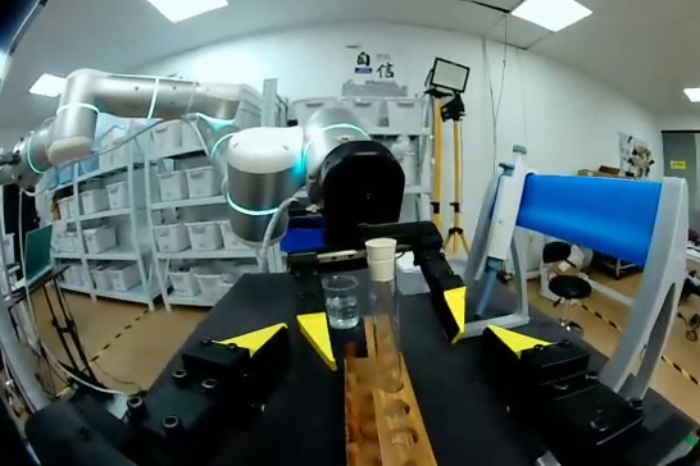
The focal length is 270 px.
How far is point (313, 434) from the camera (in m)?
0.23
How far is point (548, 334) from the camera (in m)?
0.39
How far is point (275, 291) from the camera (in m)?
0.62
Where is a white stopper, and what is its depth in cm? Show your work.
Location: (380, 249)
Edges: (380, 238), (380, 281)
Span in pixels = 281 - 238 = 43 px
Real span ≈ 2.9 cm
Distance = focal length · real span / span in pixels = 270 · 2.9 / 43 = 18.2 cm
